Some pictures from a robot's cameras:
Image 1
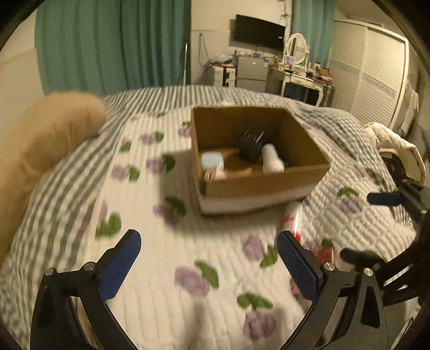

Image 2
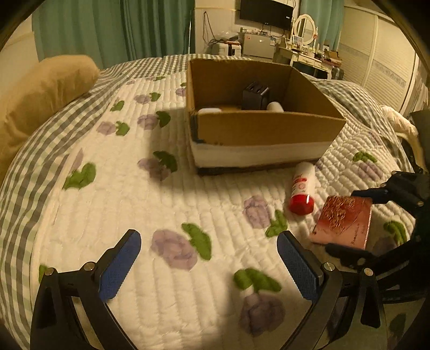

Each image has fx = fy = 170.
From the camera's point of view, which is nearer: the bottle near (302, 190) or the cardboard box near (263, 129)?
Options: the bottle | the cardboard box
the cardboard box
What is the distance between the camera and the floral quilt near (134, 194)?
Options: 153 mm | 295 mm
153 mm
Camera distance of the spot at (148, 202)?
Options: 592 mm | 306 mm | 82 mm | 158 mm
158 mm
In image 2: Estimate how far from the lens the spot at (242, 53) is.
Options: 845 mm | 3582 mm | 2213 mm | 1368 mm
1368 mm
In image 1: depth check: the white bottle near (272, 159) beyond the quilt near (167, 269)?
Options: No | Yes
Yes
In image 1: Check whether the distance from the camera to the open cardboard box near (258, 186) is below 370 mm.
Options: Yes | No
Yes
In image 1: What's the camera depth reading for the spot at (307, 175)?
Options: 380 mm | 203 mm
203 mm
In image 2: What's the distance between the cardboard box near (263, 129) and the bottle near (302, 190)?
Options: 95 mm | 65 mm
95 mm
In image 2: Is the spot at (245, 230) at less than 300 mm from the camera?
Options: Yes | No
Yes
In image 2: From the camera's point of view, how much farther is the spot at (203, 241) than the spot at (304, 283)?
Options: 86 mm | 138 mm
86 mm
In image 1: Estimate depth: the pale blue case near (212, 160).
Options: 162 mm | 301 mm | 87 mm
301 mm
